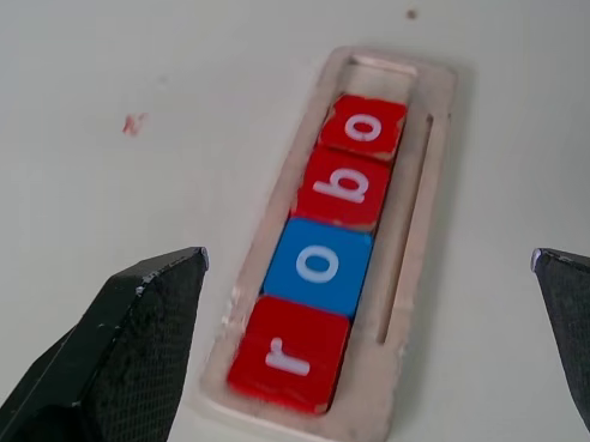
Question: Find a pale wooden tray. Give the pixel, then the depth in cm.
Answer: (413, 288), 15.9 cm

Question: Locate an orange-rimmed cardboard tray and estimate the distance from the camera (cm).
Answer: No orange-rimmed cardboard tray in view, so I can't say.

